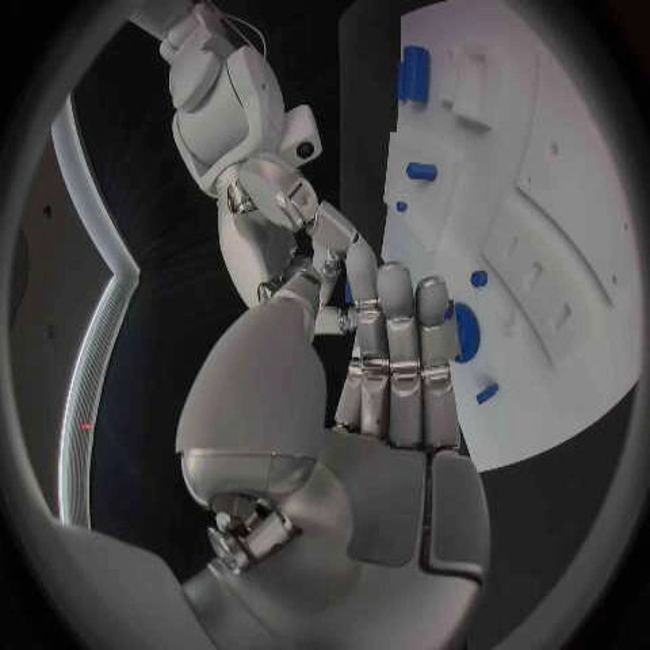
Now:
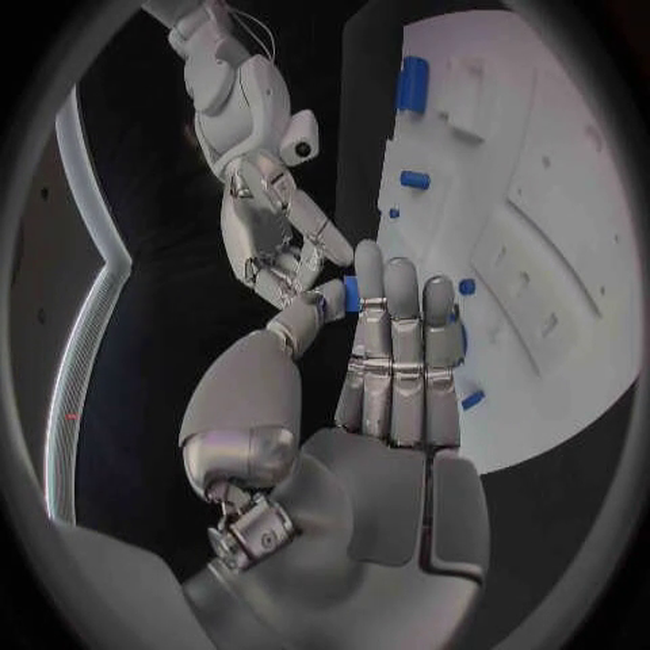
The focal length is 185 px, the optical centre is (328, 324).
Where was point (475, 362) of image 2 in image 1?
[489, 355]
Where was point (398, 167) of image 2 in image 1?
[404, 159]
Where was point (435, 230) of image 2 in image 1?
[444, 222]
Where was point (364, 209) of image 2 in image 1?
[370, 203]
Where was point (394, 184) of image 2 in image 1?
[400, 177]
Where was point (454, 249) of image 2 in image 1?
[464, 241]
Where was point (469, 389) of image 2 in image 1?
[483, 382]
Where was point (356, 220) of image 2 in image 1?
[362, 216]
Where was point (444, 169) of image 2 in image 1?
[451, 159]
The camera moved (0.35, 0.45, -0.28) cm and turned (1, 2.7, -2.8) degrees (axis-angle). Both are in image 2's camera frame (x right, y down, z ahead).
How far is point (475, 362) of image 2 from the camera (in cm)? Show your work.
Match in image 1: (489, 355)
Lens distortion: too large to triangulate
Depth ≈ 16.5 cm
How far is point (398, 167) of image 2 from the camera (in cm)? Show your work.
Match in image 1: (404, 159)
Lens distortion: too large to triangulate
Depth ≈ 22.5 cm
